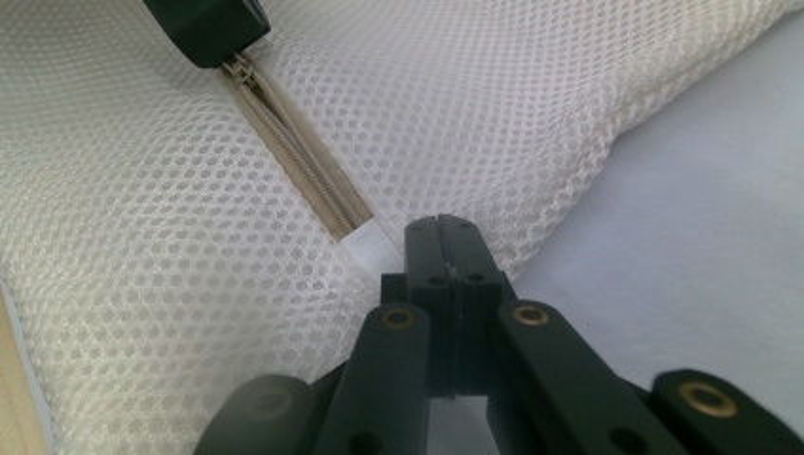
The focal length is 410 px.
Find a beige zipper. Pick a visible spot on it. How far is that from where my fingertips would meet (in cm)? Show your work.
Where the fingertips would meet: pixel (433, 251), depth ≈ 11.2 cm
Beige zipper: pixel (311, 165), depth ≈ 10.9 cm
Forward = object depth - fingertip depth = 10.9 - 11.2 = -0.3 cm
Right of the fingertips ≈ -3.3 cm
Down from the fingertips ≈ -2.3 cm
Distance = √(forward² + right² + down²) = √((-0.3)² + (-3.3)² + (-2.3)²) = 4.0 cm
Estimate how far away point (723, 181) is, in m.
0.133
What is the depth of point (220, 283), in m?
0.093
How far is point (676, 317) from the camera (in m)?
0.114
